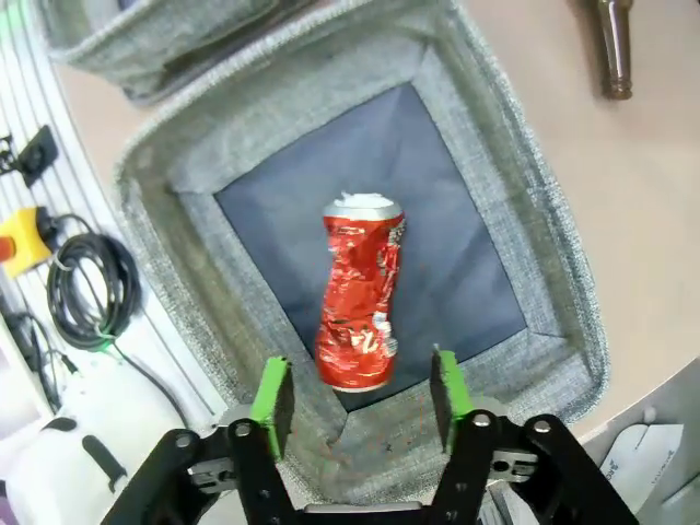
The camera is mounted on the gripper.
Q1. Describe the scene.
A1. A dented red can lies in a grey fabric bin, with a two-fingered gripper reaching in from the bottom of the view. Part of another fabric bin shows at the top left, and a brown bottle neck is at the top right. A coiled black cable and a yellow item sit on the left.

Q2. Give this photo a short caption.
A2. A robot gripper approaches a crushed can in a grey fabric bin.

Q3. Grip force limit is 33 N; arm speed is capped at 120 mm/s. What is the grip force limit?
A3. 33 N

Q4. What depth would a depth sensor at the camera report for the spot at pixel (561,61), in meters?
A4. I'd estimate 0.245m.

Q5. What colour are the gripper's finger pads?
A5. The gripper's finger pads are bright green.

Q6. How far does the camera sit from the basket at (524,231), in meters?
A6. About 0.256m.

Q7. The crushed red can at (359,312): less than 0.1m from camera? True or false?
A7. false

